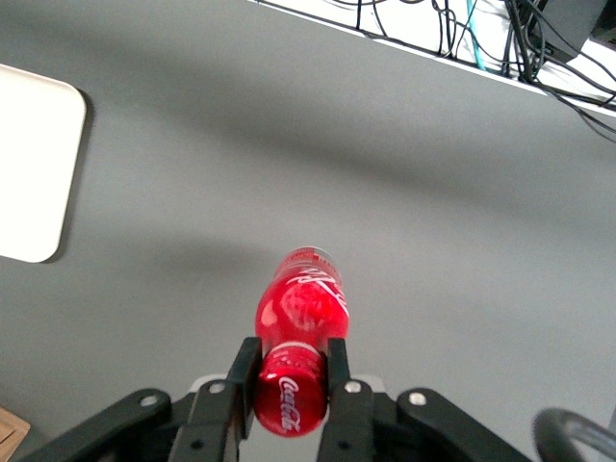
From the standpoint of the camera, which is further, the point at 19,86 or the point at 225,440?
the point at 19,86

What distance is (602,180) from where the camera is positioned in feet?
1.953

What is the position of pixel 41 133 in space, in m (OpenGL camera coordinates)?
(-0.390, 0.141, -0.529)

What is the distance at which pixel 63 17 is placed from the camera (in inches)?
20.24

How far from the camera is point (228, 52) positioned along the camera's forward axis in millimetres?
534

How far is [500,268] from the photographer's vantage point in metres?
0.602

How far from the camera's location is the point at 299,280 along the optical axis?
0.199m

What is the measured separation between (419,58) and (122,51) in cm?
43.2

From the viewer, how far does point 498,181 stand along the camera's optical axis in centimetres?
58.4

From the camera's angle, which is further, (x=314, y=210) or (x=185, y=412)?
(x=314, y=210)

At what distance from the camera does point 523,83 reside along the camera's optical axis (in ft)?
1.865

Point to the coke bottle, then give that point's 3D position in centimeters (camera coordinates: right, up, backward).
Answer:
[299, 332], at (-0.6, -4.5, -16.4)

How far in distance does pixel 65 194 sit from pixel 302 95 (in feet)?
1.242

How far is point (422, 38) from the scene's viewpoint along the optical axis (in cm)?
55.3

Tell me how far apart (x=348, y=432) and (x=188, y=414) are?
0.045 metres

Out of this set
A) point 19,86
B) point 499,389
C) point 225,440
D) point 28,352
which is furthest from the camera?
point 499,389

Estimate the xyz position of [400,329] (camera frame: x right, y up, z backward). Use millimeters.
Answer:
(144, -160, -603)

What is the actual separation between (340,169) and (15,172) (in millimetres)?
474
